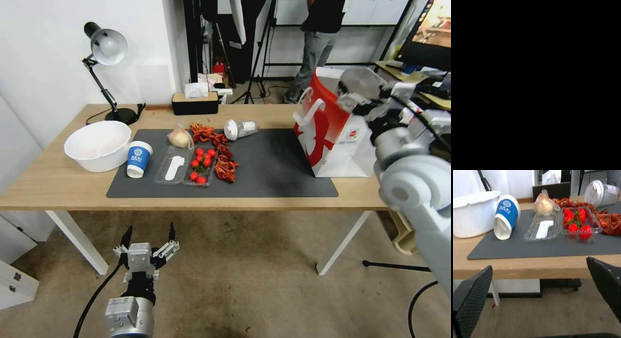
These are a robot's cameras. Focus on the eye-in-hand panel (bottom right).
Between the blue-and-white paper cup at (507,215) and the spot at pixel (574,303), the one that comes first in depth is the blue-and-white paper cup at (507,215).
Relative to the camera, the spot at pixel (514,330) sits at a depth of 92.1cm.
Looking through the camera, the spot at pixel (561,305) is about 107.8cm away.
